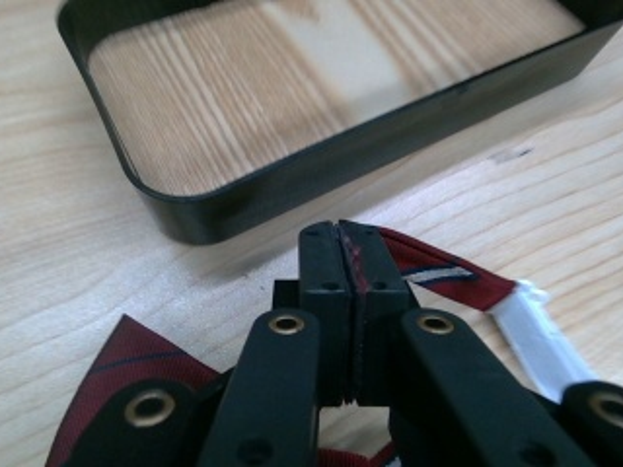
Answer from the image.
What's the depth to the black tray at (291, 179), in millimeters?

About 126 mm

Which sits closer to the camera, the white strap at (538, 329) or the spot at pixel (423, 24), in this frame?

The white strap at (538, 329)

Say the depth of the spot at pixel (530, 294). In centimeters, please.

About 13.3 cm

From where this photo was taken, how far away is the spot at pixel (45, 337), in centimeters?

About 11.9 cm

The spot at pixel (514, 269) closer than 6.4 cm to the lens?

No

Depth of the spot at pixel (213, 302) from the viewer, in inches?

About 5.0 in

